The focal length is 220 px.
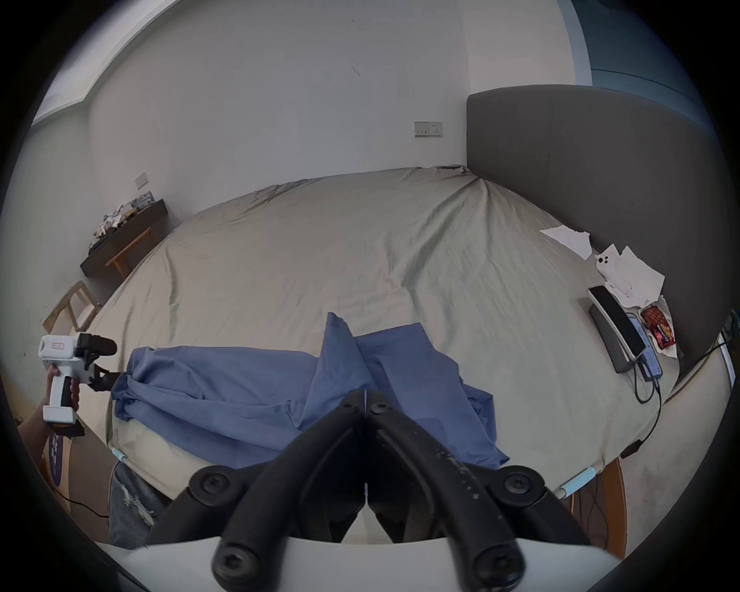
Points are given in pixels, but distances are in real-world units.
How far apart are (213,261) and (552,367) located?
2.706 feet

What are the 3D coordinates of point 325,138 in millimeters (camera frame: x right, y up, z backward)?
(-263, 937, -1065)

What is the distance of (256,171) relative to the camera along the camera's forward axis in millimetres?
1140

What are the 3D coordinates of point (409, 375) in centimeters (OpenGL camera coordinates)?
(3.9, -7.8, -20.7)

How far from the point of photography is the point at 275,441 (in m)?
0.17

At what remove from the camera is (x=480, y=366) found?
0.25 metres

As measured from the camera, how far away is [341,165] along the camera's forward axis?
3.892ft

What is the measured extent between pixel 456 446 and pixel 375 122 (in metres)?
1.44

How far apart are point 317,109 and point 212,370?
4.513 ft

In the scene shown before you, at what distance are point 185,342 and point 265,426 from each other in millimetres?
289

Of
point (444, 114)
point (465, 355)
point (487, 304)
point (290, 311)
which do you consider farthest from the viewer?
point (444, 114)

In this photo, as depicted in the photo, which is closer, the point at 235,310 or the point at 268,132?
the point at 235,310

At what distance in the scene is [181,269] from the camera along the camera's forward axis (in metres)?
0.56

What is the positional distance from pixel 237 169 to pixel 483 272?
59.97 inches

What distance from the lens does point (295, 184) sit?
3.725ft

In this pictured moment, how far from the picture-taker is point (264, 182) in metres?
1.20

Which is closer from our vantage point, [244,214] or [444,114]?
[244,214]

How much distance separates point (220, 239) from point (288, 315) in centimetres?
59.0

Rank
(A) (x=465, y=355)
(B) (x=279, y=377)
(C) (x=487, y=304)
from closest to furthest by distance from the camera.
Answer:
(B) (x=279, y=377) → (A) (x=465, y=355) → (C) (x=487, y=304)

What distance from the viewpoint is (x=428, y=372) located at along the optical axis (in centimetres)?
20.7

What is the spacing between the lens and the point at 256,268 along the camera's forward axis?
482mm

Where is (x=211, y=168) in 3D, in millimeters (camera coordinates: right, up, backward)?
(-1077, 872, -1057)

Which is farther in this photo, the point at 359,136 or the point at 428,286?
the point at 359,136
